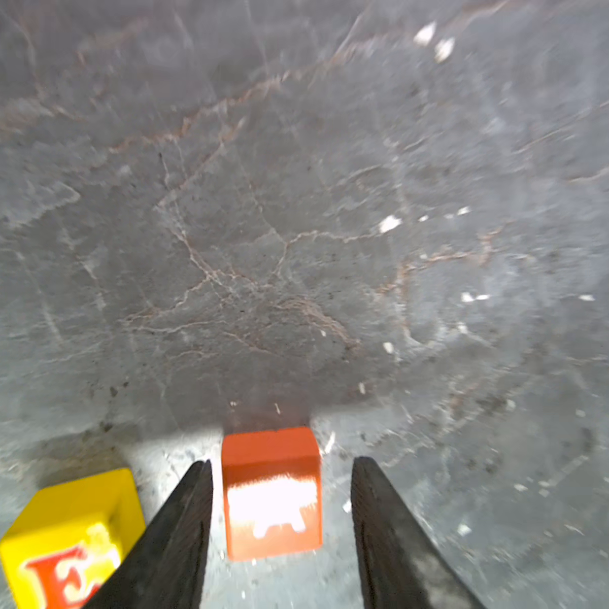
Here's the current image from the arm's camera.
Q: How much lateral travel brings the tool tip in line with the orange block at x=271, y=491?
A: left 0.3 cm
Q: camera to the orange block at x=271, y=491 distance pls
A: 10.0 cm
